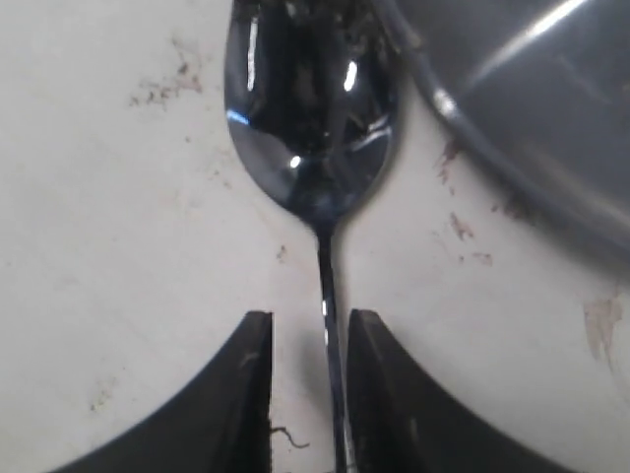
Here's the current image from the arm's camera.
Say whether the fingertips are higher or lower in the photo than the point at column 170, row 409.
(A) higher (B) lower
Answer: A
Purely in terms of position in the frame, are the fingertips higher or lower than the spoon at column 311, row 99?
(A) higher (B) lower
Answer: B
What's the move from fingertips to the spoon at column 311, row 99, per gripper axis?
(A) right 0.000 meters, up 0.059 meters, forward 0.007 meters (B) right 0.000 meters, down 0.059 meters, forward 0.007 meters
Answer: A
